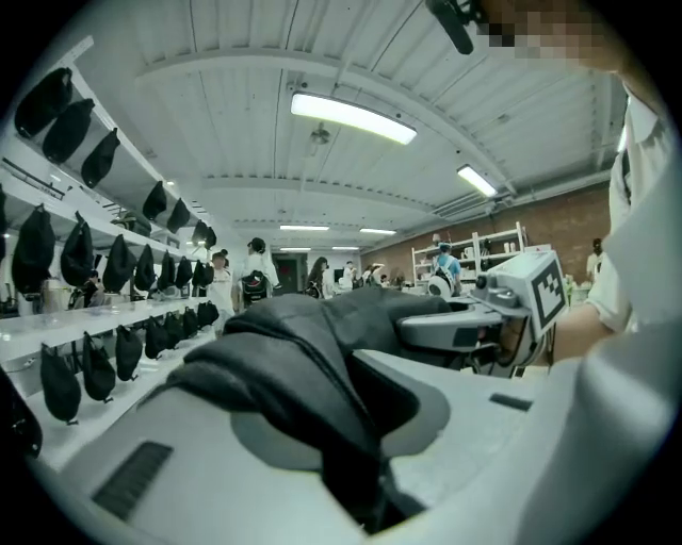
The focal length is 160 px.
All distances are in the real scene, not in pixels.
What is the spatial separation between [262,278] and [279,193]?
6.893 ft

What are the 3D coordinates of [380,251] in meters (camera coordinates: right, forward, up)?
(1.346, 5.172, 0.671)

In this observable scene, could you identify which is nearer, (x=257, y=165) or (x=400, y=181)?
(x=257, y=165)

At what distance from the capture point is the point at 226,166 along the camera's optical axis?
1847 millimetres

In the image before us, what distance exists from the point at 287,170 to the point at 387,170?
5.367 ft

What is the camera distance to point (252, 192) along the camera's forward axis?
263.0 cm

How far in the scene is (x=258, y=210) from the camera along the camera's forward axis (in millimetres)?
3431

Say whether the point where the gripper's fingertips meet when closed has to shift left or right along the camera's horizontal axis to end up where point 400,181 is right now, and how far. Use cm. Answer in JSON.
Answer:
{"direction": "right", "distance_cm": 111.9}

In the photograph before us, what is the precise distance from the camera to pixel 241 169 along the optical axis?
2008mm

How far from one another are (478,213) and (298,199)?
4.225 metres

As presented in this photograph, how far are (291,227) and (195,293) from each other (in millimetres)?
2802

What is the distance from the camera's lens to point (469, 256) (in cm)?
316.4

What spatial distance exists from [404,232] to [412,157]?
8.926 feet

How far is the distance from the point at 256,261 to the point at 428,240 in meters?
4.337

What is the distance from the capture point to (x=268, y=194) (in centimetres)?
281.1

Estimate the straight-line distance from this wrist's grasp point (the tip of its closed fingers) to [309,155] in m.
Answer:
2.147

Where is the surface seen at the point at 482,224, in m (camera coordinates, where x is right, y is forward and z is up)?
(3.400, 3.024, 1.152)

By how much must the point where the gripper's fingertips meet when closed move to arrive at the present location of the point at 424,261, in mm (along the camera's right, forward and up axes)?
(2417, 4182, 362)

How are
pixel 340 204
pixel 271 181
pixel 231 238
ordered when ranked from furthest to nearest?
pixel 231 238 → pixel 340 204 → pixel 271 181

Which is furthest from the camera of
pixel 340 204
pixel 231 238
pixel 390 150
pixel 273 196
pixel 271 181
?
pixel 231 238

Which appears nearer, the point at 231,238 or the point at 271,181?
the point at 271,181

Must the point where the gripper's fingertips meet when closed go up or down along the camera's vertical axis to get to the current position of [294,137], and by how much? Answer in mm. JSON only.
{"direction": "up", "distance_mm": 1706}

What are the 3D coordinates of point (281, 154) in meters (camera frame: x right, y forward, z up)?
(-0.805, 1.863, 1.627)

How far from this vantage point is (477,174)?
1671 mm

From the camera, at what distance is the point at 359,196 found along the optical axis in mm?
2927

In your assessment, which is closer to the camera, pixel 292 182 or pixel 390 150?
pixel 390 150

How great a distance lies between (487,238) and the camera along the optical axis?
269.4 centimetres
